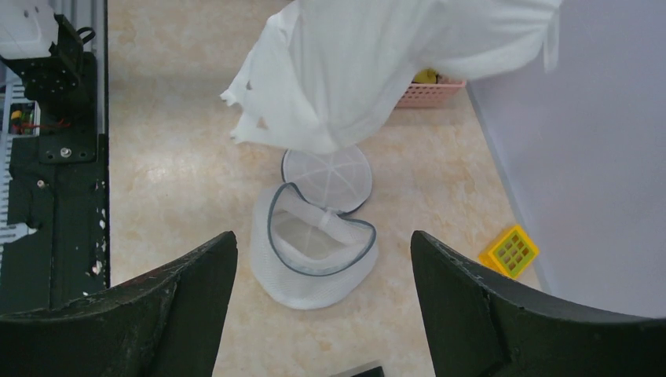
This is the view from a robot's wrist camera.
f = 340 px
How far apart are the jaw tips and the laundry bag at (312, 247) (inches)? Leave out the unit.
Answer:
16.0
